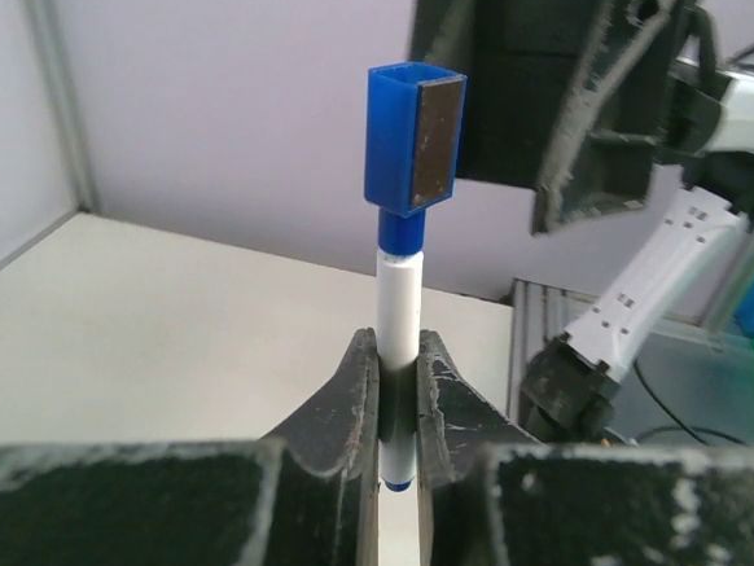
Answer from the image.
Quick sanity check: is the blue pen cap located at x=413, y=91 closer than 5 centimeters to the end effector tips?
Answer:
nope
